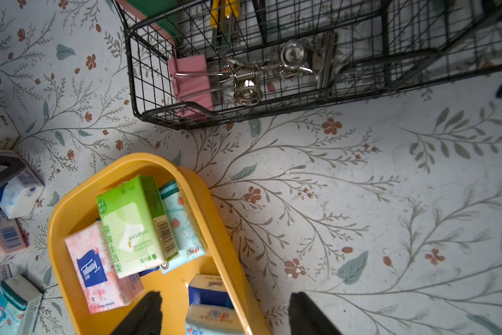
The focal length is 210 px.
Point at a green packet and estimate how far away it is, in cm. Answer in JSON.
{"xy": [138, 232], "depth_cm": 18.0}
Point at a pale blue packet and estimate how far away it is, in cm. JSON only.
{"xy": [184, 225], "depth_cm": 20.4}
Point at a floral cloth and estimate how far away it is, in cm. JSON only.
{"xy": [383, 190], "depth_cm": 18.1}
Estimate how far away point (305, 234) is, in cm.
20.2
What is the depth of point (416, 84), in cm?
16.3
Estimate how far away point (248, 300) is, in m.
0.18
